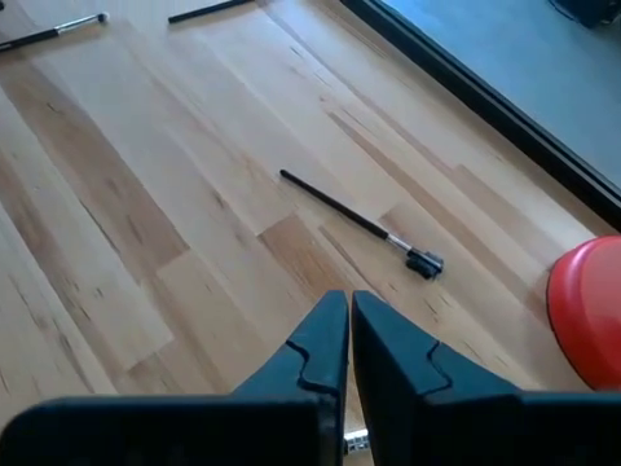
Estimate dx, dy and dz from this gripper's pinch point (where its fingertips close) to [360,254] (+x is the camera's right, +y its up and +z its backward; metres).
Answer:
(0.027, 0.002, -0.219)

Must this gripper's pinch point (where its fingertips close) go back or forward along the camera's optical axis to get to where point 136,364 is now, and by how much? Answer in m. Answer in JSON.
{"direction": "forward", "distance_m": 0.152}

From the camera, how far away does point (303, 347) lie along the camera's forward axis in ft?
0.237

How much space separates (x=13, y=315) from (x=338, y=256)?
0.720 ft

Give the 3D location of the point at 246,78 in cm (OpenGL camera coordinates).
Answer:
(-6.2, 15.0, -40.6)

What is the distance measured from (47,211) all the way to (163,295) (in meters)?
0.109

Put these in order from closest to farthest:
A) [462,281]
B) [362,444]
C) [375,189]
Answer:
[362,444], [462,281], [375,189]

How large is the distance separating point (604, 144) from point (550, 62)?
1.759 feet

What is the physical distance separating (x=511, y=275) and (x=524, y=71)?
2.066m

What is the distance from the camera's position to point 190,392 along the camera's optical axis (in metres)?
0.258

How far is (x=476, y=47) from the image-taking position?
204.6 centimetres

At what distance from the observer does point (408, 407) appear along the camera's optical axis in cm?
6.4

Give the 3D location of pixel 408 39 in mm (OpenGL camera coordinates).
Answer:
(108, 213, -458)

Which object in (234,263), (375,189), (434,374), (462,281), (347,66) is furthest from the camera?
(347,66)

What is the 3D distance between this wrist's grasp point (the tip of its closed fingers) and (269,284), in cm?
19.9

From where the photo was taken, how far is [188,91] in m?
0.384

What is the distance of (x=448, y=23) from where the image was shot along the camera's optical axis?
210.7 cm

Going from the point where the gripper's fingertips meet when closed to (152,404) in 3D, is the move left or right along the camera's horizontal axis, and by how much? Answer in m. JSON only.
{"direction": "left", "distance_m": 0.025}

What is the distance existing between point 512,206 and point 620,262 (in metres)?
0.094

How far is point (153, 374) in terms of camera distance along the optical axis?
260mm

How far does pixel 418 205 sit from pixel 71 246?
0.272m

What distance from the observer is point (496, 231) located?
36.2cm

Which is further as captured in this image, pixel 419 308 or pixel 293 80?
pixel 293 80

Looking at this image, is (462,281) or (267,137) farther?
(267,137)

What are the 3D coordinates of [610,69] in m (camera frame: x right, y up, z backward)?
(1.579, 0.863, -2.167)

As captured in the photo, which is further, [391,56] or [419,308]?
[391,56]

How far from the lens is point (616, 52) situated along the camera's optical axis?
2.265 meters
